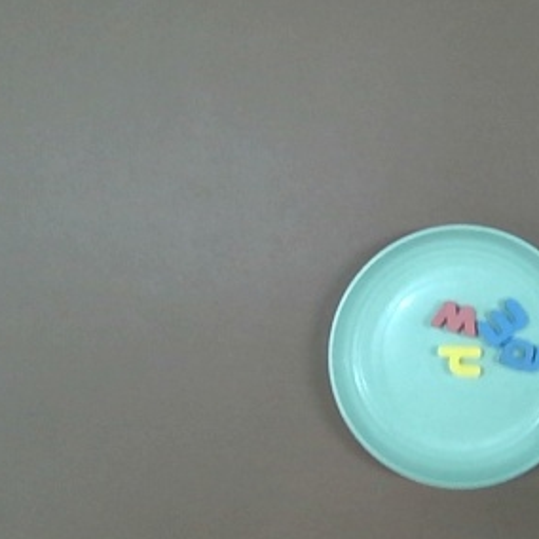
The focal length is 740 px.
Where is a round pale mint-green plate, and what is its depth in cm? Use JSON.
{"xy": [448, 429], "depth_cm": 57.9}
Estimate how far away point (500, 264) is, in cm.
56.9
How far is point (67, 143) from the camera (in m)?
0.591
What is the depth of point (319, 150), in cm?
58.2
